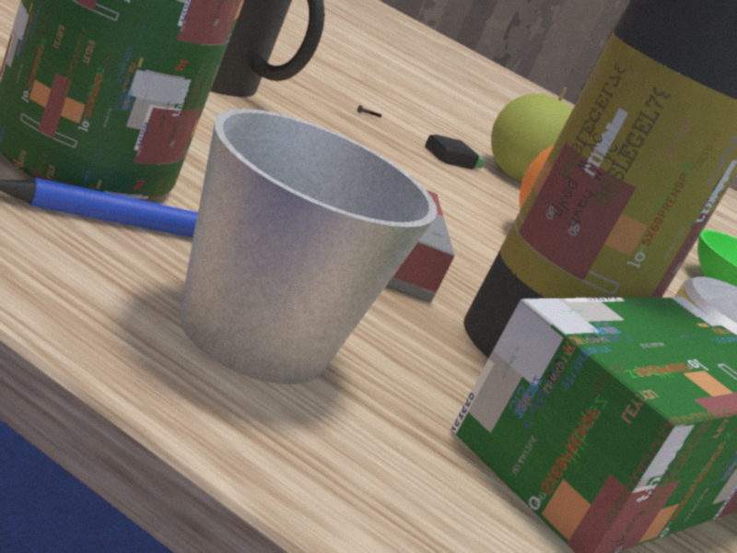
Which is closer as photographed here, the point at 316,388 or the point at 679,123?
the point at 316,388

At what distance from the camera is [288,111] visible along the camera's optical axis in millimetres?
688

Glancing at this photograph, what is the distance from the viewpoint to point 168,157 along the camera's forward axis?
0.455 m

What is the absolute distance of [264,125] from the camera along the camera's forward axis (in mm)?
399

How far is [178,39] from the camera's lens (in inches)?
16.59

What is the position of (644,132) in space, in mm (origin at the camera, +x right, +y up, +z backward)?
(113, 59, -424)

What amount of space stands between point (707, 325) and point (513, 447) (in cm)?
11.7

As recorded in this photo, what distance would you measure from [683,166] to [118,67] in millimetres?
233

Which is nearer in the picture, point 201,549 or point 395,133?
point 201,549

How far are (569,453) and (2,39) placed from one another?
1.320ft

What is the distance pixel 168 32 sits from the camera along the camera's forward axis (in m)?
0.417

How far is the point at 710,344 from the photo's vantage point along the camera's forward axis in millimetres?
422

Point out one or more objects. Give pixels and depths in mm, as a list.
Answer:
- plug [453, 152]: 730 mm

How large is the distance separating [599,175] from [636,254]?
38 millimetres

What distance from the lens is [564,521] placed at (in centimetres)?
36.5

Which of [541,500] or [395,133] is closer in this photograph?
[541,500]

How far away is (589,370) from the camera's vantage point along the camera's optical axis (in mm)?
359

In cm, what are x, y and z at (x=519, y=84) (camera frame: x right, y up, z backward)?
(16.6, 21.2, -114.4)
